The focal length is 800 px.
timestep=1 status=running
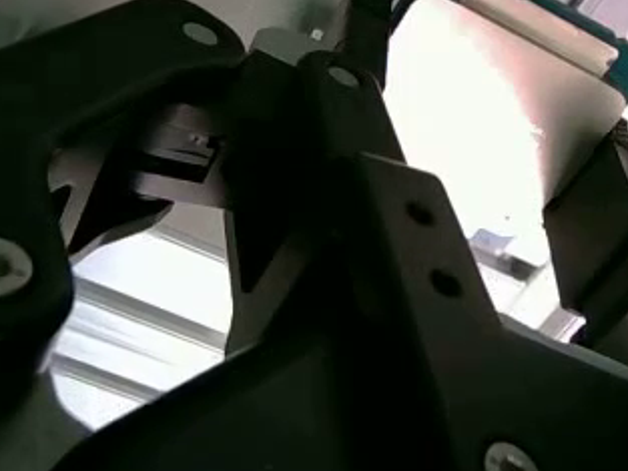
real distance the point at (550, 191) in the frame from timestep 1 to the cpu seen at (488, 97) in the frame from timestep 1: 24 mm
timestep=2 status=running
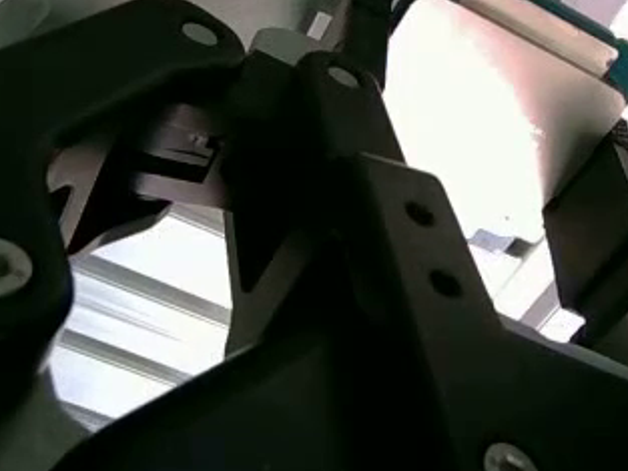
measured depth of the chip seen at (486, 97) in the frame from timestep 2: 137 mm
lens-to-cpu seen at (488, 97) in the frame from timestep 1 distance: 137 mm
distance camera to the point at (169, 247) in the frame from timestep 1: 266 mm
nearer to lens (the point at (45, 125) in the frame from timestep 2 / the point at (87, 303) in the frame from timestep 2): the point at (45, 125) in the frame from timestep 2
